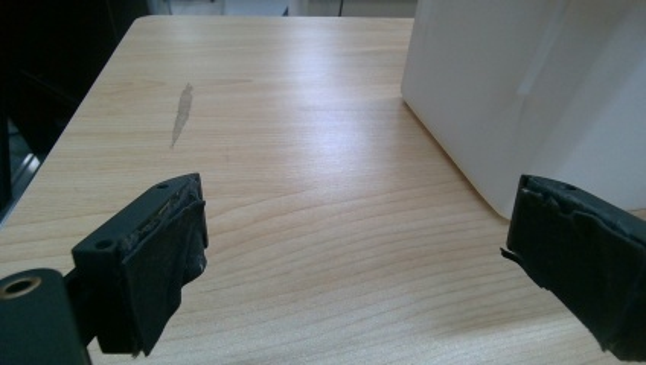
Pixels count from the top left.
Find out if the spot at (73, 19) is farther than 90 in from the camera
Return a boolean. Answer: false
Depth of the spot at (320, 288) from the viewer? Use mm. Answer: approx. 146 mm
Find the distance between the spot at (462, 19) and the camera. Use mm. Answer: approx. 188 mm
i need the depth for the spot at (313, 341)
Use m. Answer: approx. 0.129 m
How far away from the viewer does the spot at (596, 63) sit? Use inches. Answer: approx. 4.6 in
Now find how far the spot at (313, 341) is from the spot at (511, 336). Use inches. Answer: approx. 3.2 in
